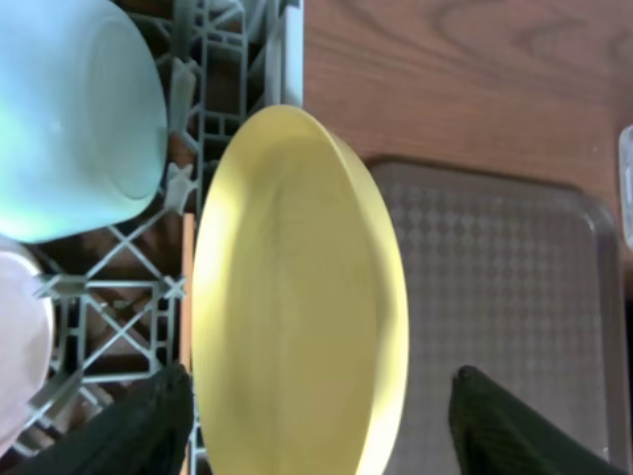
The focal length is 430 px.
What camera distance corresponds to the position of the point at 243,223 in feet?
0.803

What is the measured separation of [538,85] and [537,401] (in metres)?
0.306

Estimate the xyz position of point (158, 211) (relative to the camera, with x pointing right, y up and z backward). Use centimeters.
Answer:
(-10.1, 1.6, -27.4)

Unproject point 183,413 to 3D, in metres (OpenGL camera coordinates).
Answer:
(-0.029, -0.039, -0.094)

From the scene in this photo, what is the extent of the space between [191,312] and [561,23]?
0.473 metres

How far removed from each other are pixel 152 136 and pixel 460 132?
0.275 meters

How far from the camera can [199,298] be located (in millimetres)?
252

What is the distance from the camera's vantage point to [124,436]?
0.067 metres

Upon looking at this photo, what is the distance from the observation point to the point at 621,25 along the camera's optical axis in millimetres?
487

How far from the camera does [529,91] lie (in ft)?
1.388

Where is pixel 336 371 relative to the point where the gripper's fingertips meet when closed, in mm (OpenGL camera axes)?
(9, -18, -72)

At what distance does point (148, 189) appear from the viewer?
21.4 cm

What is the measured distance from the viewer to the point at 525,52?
427 millimetres

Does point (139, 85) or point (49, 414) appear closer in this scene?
point (49, 414)

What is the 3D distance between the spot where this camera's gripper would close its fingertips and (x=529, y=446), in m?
0.047

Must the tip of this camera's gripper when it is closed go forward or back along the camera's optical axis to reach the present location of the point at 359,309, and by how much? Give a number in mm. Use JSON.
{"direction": "forward", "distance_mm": 66}

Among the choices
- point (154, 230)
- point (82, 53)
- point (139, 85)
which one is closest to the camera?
point (82, 53)

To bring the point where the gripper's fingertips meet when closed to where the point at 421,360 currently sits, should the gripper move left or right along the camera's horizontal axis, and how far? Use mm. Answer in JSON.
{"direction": "right", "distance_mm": 85}

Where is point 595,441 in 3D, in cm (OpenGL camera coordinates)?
(26.4, -19.3, -40.1)

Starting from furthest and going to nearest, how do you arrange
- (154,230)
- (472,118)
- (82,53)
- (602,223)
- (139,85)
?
1. (602,223)
2. (472,118)
3. (154,230)
4. (139,85)
5. (82,53)

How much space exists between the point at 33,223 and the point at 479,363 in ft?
1.107

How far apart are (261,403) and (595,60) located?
1.642 ft

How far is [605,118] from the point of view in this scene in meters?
0.460

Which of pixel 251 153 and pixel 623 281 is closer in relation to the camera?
pixel 251 153

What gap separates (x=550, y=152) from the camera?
0.423 metres

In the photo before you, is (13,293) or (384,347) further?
(13,293)

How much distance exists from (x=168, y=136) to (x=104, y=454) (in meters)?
0.217
